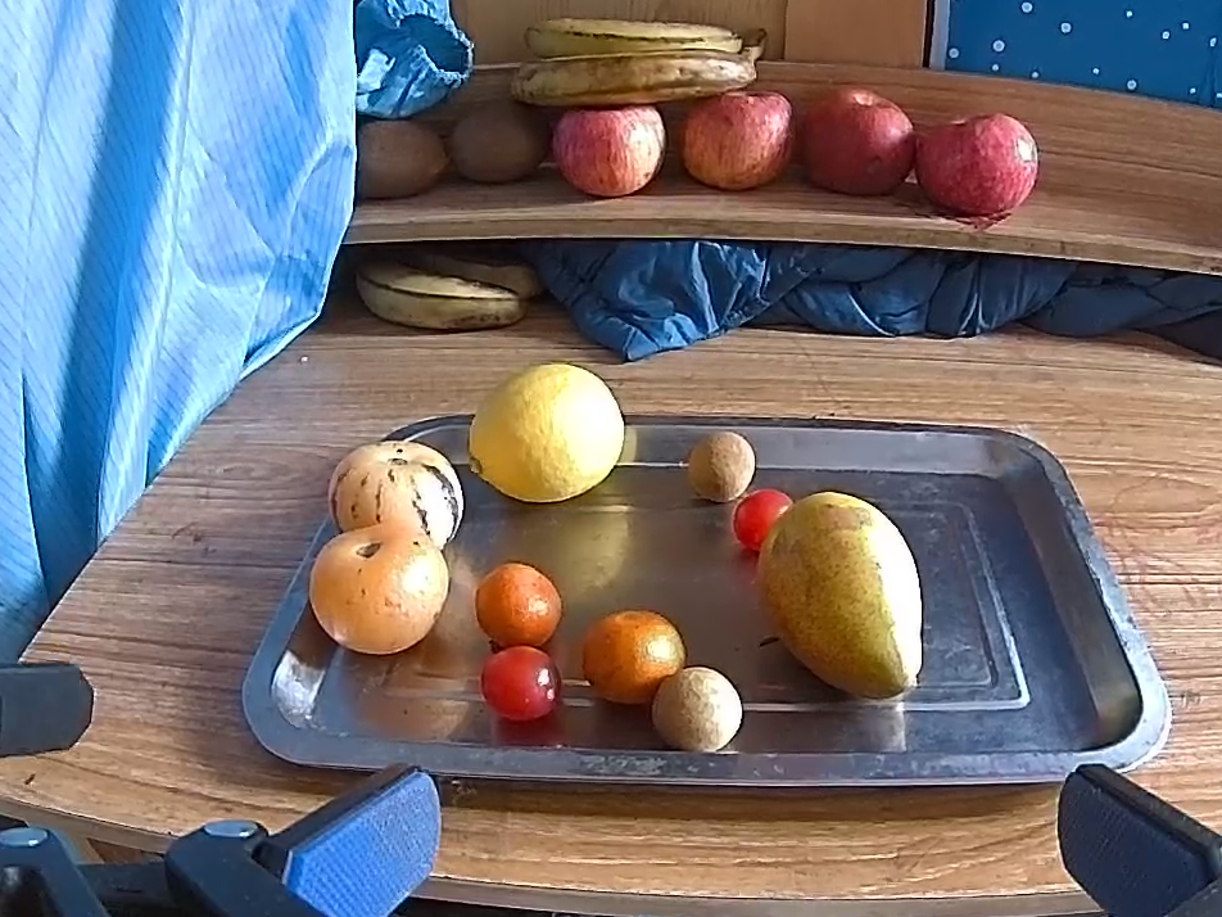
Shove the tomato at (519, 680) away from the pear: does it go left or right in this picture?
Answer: Left.
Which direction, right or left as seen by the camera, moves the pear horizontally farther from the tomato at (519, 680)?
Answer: Right.
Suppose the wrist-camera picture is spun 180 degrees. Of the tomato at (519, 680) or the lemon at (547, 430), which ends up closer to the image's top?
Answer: The tomato.
